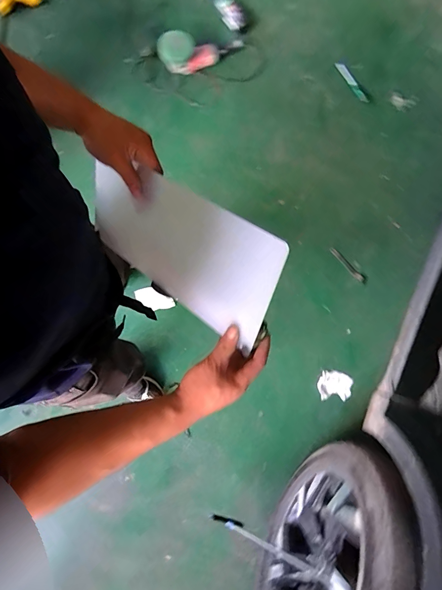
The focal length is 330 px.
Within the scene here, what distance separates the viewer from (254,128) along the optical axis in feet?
5.658

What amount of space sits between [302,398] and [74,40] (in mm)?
2031

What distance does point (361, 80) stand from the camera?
5.945 feet

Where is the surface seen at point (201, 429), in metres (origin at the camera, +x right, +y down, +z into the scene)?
(-0.082, 0.576, 1.420)

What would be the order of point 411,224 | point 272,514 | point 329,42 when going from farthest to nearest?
point 329,42 → point 411,224 → point 272,514

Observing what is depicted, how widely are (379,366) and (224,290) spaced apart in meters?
1.293

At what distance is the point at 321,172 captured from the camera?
5.608 feet

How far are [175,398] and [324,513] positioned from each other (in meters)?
0.980

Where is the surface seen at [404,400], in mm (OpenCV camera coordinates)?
(553, 317, 998)

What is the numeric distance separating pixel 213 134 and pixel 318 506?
1.683 metres

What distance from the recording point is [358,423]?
1.453 metres

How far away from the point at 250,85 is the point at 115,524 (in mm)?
2121

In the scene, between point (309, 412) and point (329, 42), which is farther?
point (329, 42)

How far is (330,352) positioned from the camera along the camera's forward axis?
1.510m

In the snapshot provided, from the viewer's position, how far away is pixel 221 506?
1.356 m

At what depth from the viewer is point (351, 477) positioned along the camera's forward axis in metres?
1.030

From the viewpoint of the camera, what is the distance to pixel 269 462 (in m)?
1.451

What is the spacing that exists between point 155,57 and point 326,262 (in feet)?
4.363

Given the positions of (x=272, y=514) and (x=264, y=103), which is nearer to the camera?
(x=272, y=514)

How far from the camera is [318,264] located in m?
1.616

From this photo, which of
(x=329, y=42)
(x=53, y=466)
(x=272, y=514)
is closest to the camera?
(x=53, y=466)

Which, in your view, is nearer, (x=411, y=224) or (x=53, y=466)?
(x=53, y=466)

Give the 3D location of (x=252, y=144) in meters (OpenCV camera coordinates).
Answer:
(0.165, -0.779, 1.712)
